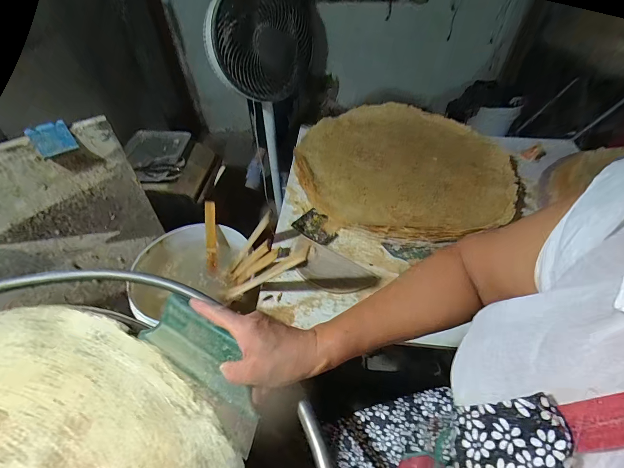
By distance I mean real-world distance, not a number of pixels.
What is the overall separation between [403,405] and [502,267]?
0.877 ft

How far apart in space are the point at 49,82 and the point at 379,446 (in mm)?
1710

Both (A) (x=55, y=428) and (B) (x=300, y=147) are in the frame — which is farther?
(B) (x=300, y=147)

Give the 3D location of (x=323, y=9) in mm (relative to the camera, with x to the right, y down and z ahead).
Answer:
(73, -1454, 2050)

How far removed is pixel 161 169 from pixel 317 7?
1.845m

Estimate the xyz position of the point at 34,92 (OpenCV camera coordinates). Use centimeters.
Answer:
(-113.2, -58.0, 129.2)

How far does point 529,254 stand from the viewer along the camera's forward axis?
0.311 metres

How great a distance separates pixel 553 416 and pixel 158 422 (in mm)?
388

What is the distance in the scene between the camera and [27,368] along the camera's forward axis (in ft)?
1.345

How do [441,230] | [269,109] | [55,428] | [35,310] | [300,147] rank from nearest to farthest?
[55,428]
[35,310]
[441,230]
[300,147]
[269,109]

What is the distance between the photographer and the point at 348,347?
0.333 m

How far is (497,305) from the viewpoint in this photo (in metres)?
0.234

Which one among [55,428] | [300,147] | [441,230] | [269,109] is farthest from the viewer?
[269,109]

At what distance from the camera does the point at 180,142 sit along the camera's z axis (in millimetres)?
1278

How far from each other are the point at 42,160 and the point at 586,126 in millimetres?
2411

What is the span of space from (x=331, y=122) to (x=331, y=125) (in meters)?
0.013

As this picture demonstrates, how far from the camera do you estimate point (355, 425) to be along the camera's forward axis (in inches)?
18.31

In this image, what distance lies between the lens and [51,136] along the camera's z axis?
61.2cm

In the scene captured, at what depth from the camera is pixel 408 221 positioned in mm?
782

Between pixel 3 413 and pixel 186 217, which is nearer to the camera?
pixel 3 413

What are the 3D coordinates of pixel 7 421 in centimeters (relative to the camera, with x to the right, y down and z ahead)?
(-35.4, 21.8, 36.8)

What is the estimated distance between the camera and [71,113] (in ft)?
4.608

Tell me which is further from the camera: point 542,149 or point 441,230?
point 542,149
